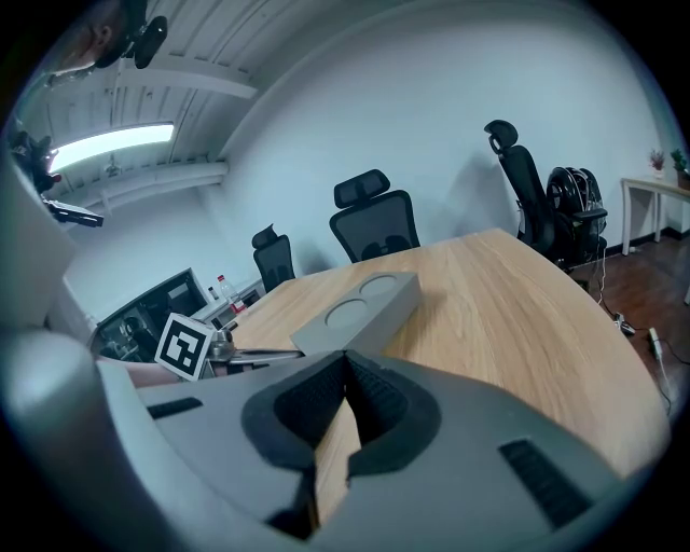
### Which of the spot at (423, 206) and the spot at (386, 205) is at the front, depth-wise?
spot at (386, 205)

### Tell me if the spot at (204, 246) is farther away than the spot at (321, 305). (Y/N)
Y.

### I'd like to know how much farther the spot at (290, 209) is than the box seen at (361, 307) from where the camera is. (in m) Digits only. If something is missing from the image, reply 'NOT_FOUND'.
1.43

